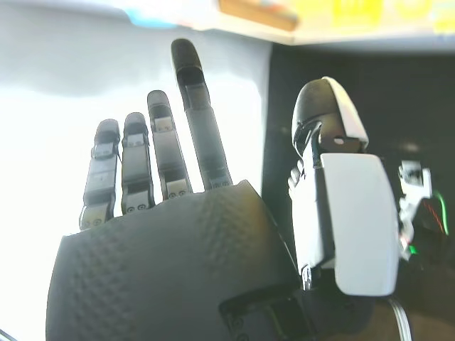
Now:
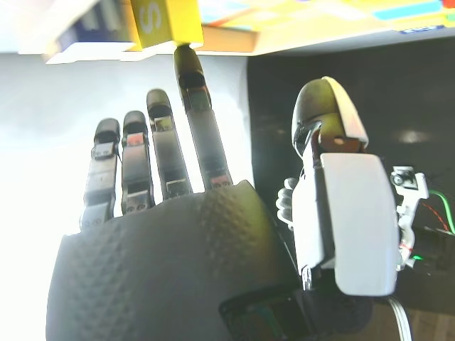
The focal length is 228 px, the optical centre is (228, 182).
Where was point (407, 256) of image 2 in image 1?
[404, 249]
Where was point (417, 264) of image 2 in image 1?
[413, 258]
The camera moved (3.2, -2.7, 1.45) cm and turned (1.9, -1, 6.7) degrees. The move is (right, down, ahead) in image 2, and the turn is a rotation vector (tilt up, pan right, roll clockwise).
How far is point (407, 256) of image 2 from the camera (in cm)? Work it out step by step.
Same point in image 1: (404, 249)
Lens distortion: too large to triangulate
Depth ≈ 35.0 cm
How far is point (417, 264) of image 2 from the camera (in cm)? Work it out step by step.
Same point in image 1: (413, 258)
Lens distortion: too large to triangulate
Depth ≈ 35.0 cm
